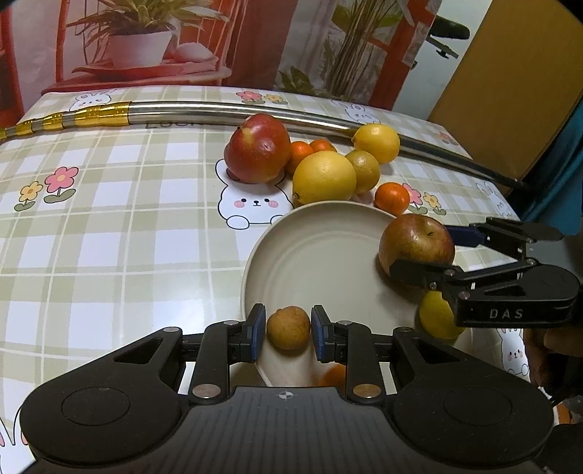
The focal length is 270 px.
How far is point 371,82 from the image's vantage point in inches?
24.63

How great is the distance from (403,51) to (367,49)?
12.3 centimetres

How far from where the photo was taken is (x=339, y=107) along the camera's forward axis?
1.438ft

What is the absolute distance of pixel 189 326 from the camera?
0.167m

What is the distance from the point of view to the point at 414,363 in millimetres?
66

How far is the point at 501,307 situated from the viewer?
10.8cm

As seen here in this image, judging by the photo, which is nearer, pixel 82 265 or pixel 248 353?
pixel 248 353

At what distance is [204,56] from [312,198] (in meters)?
0.492

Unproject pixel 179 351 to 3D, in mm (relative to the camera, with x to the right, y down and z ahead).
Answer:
(-37, 36, 84)

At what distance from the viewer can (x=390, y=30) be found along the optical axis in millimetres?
499

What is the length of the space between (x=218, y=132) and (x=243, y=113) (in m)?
0.039

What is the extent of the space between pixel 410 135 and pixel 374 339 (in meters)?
0.480

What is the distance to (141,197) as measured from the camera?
216 mm

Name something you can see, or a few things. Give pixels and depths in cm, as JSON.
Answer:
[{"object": "small brown round fruit", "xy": [289, 326], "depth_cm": 14.6}, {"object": "plate", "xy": [292, 233], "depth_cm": 21.3}, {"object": "lemon", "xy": [437, 315], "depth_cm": 18.2}]

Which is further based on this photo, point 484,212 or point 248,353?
point 484,212

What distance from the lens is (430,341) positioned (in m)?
0.080

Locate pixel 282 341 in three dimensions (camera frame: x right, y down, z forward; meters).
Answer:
(-0.002, 0.054, 0.147)

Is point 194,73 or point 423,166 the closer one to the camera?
point 423,166
